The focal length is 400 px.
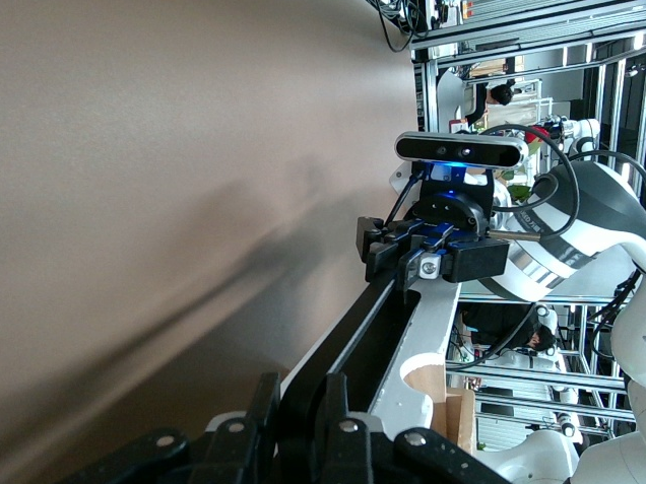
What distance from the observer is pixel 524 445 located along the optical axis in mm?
850

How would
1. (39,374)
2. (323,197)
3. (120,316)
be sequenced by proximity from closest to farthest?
(39,374), (120,316), (323,197)

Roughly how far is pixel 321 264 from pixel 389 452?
1.525ft

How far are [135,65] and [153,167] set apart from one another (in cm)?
7.0

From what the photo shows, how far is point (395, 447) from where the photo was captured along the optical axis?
10.8cm

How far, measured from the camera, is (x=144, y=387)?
279 mm

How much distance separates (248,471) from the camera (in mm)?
99

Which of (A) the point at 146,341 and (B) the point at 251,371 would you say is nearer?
(A) the point at 146,341

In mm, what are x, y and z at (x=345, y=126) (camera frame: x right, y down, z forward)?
(39, -197, 672)

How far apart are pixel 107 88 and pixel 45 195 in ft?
0.268

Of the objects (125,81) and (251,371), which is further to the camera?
(251,371)

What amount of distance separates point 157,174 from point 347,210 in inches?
16.63

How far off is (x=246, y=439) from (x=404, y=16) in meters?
1.258

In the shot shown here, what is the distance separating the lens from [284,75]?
0.474 metres

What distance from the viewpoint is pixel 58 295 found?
22.5 centimetres

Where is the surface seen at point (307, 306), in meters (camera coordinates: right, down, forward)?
(-0.021, 0.088, 0.530)

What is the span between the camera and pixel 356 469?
90 millimetres

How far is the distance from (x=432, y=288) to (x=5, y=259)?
262mm

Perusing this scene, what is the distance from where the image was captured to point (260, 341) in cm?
42.1

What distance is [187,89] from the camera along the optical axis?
31.9 cm

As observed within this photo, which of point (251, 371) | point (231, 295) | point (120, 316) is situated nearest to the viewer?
point (120, 316)

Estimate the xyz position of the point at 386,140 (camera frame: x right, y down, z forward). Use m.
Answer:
(0.153, -0.244, 0.947)
